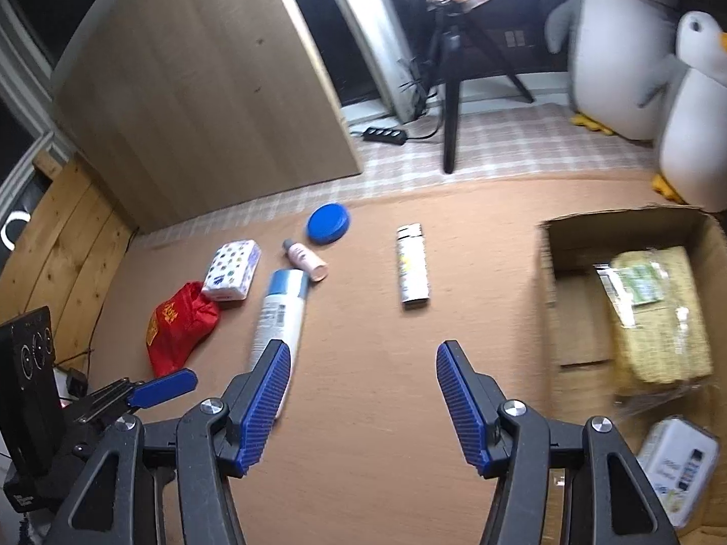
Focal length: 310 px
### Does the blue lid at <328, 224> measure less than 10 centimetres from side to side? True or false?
true

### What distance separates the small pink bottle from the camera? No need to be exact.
32 centimetres

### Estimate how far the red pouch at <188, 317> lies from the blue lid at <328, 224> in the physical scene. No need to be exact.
20 centimetres

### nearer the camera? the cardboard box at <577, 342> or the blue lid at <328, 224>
the cardboard box

